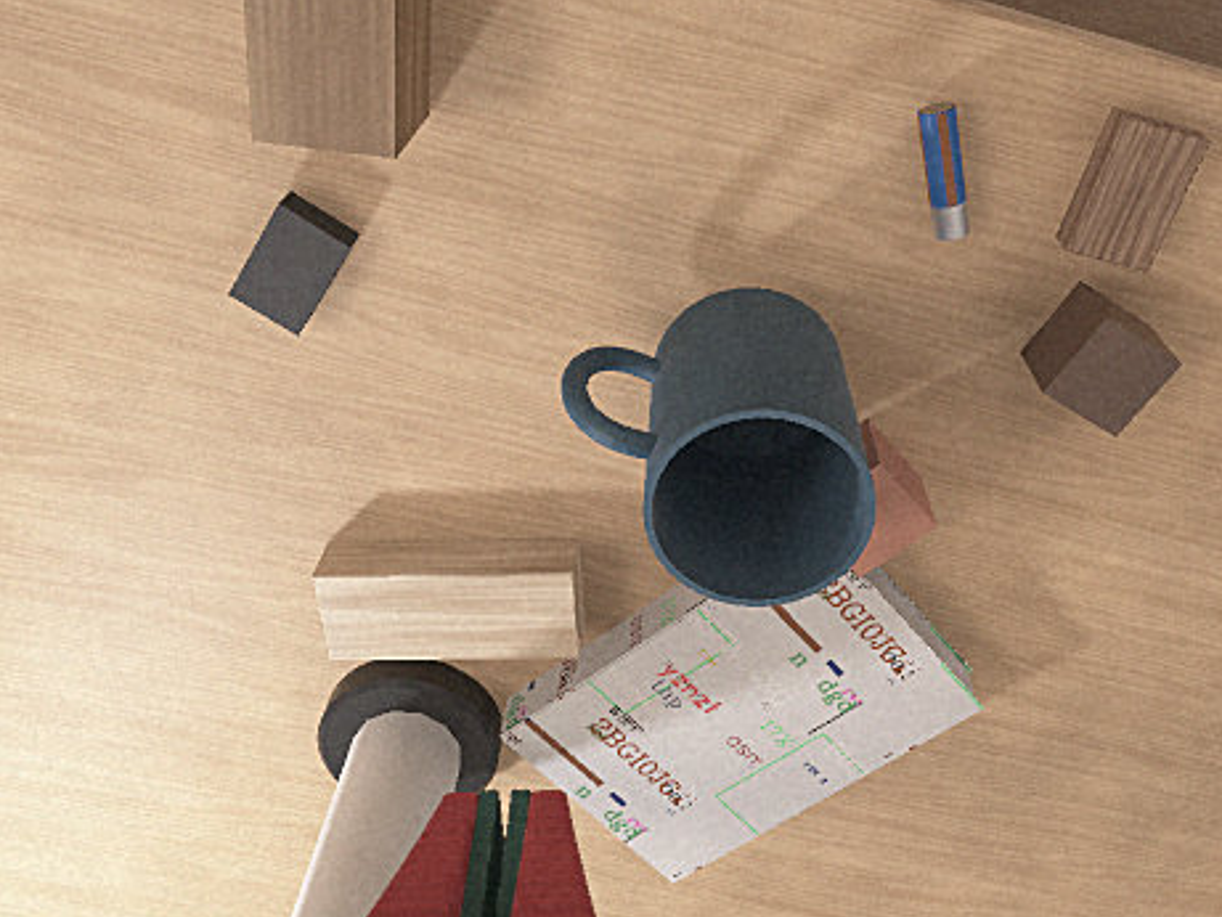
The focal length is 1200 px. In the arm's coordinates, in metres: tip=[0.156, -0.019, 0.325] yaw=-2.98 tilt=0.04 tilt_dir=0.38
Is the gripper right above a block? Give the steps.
Block: at (337, 41)
Going straight down, the gripper lands at: (646, 39)
Gap right in the image ~ -0.096 m
Gap up in the image ~ 0.012 m
Image right, in the arm's axes = (cos(yaw), sin(yaw)) = (cos(-2.98), sin(-2.98)) = (-0.987, -0.161)
Image up, in the arm's axes = (-sin(yaw), cos(yaw)) = (0.161, -0.987)
Move = gap right * image right + gap up * image up = -0.096 * (-0.987, -0.161) + 0.012 * (0.161, -0.987) = (0.097, 0.004) m
Target = tip + move = (0.156, -0.019) + (0.097, 0.004) = (0.253, -0.015) m
Length of the move = sqrt(0.097**2 + 0.004**2) = 0.097 m
Lined up (within 0.02 m)? 0.097 >= 0.02, so no
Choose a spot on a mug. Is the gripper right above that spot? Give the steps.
Mug: at (743, 478)
Going straight down, the gripper lands at: (646, 39)
Gap right in the image ~ 0.038 m
Gap up in the image ~ -0.175 m
Image right, in the arm's axes = (cos(yaw), sin(yaw)) = (cos(-2.98), sin(-2.98)) = (-0.987, -0.161)
Image up, in the arm's axes = (-sin(yaw), cos(yaw)) = (0.161, -0.987)
Move = gap right * image right + gap up * image up = 0.038 * (-0.987, -0.161) + (-0.175) * (0.161, -0.987) = (-0.066, 0.167) m
Target = tip + move = (0.156, -0.019) + (-0.066, 0.167) = (0.090, 0.148) m
Length of the move = sqrt((-0.066)**2 + 0.167**2) = 0.180 m
Lined up (within 0.02 m)? 0.180 >= 0.02, so no
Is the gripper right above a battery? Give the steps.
Battery: at (944, 170)
Going straight down, the gripper lands at: (646, 39)
Gap right in the image ~ 0.112 m
Gap up in the image ~ -0.046 m
Image right, in the arm's axes = (cos(yaw), sin(yaw)) = (cos(-2.98), sin(-2.98)) = (-0.987, -0.161)
Image up, in the arm's axes = (-sin(yaw), cos(yaw)) = (0.161, -0.987)
Move = gap right * image right + gap up * image up = 0.112 * (-0.987, -0.161) + (-0.046) * (0.161, -0.987) = (-0.118, 0.027) m
Target = tip + move = (0.156, -0.019) + (-0.118, 0.027) = (0.038, 0.008) m
Length of the move = sqrt((-0.118)**2 + 0.027**2) = 0.121 m
Lined up (within 0.02 m)? 0.121 >= 0.02, so no
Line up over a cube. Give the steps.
Cube: at (894, 502)
Going straight down, the gripper lands at: (646, 39)
Gap right in the image ~ 0.099 m
Gap up in the image ~ -0.176 m
Image right, in the arm's axes = (cos(yaw), sin(yaw)) = (cos(-2.98), sin(-2.98)) = (-0.987, -0.161)
Image up, in the arm's axes = (-sin(yaw), cos(yaw)) = (0.161, -0.987)
Move = gap right * image right + gap up * image up = 0.099 * (-0.987, -0.161) + (-0.176) * (0.161, -0.987) = (-0.126, 0.158) m
Target = tip + move = (0.156, -0.019) + (-0.126, 0.158) = (0.030, 0.139) m
Length of the move = sqrt((-0.126)**2 + 0.158**2) = 0.202 m
Lined up already (within 0.02 m)? 0.202 >= 0.02, so no
